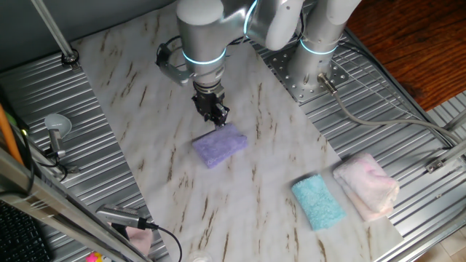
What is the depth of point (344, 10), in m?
0.921
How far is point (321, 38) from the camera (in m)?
1.026
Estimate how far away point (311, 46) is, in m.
1.071
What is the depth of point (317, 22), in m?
0.986
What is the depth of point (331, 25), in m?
0.972
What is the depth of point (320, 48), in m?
1.060
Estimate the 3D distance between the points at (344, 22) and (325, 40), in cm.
7.2
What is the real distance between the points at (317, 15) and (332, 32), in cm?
7.0
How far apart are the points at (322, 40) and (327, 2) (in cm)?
14.5
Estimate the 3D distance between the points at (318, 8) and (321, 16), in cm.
2.4
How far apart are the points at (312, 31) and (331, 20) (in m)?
0.080
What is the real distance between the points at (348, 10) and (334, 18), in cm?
4.1
